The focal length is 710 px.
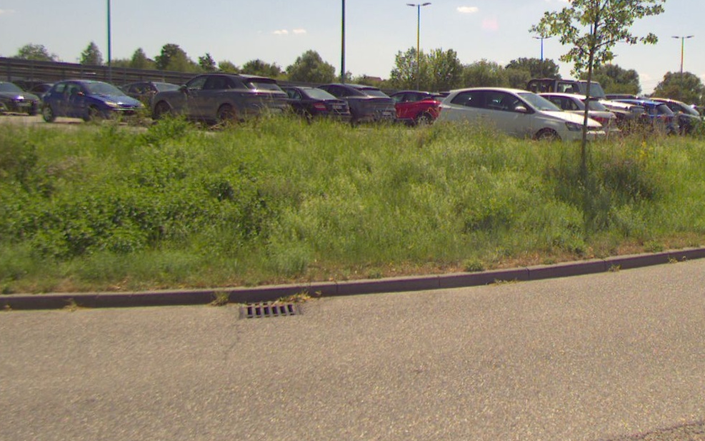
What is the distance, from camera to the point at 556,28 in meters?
11.0

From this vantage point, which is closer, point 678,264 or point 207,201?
point 678,264

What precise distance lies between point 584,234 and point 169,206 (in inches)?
185

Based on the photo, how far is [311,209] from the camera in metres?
8.37

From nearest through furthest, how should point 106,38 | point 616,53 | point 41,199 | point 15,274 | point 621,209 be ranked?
point 15,274
point 41,199
point 621,209
point 616,53
point 106,38

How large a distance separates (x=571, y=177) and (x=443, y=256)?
3762 mm

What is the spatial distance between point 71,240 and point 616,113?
42.4 feet

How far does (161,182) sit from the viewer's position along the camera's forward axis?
8.88m

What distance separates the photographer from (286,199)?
8586mm

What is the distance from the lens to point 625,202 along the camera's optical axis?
30.9ft

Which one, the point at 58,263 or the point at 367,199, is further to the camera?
the point at 367,199

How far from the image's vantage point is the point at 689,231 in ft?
28.0

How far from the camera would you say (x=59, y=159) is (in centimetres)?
897

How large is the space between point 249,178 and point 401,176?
214 centimetres

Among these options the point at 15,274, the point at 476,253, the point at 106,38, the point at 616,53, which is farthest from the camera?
the point at 106,38

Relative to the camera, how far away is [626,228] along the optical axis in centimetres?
852

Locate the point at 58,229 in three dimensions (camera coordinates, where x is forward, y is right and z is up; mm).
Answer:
(7698, -2867, -52)

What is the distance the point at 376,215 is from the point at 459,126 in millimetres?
4765

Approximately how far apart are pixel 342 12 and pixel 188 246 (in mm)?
25051

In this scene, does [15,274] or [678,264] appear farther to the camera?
[678,264]

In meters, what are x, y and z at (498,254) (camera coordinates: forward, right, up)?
(7.51, 1.57, -0.35)

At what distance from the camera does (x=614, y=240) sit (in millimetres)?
7927

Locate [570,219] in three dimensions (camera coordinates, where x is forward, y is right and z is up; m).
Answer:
(8.56, 2.70, -0.01)
